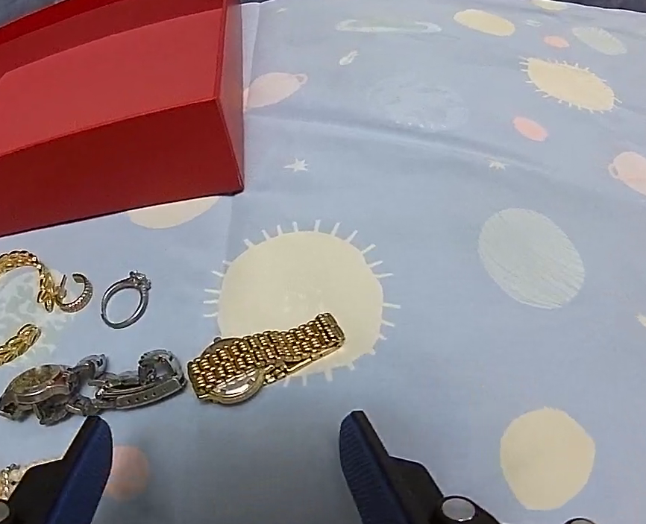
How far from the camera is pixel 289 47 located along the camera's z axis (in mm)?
277

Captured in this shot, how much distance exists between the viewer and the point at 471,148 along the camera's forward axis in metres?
0.21

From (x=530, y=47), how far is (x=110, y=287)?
0.31 m

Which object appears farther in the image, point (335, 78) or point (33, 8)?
point (33, 8)

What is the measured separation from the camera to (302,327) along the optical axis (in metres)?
0.16

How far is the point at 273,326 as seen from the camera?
0.520 ft

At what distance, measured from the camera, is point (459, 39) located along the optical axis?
28.1 cm

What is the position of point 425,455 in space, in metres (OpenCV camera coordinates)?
(0.033, 0.057, 0.129)

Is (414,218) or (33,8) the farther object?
(33,8)

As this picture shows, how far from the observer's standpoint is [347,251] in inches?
6.96

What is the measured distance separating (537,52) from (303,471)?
299mm

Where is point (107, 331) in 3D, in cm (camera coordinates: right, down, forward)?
(-8.2, 2.6, 16.1)

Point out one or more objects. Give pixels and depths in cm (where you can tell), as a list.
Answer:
- silver watch [88, 387]: 14.5 cm
- silver ring [127, 299]
- gold watch [267, 364]: 14.8 cm

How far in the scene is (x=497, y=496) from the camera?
0.12m

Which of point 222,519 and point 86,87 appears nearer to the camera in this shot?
point 222,519

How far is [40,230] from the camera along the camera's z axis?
0.20 metres

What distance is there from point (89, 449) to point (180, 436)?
0.165 ft

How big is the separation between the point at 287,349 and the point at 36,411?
95mm
